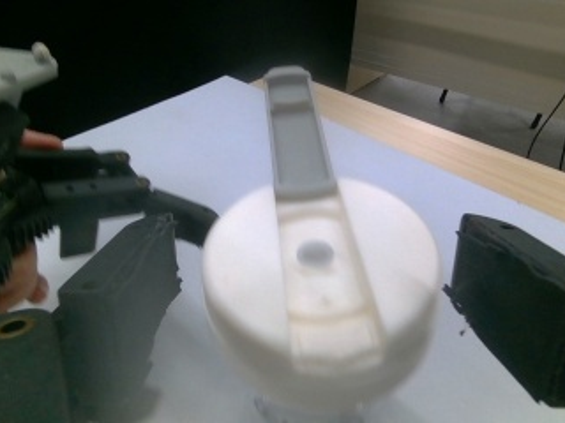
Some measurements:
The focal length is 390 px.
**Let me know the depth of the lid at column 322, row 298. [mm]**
110 millimetres

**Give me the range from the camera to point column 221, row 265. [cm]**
12.3 centimetres

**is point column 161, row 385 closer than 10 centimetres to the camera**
no

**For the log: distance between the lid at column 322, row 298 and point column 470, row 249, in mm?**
41 millimetres

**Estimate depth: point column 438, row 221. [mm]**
296 millimetres

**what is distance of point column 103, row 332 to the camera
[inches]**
2.6 inches

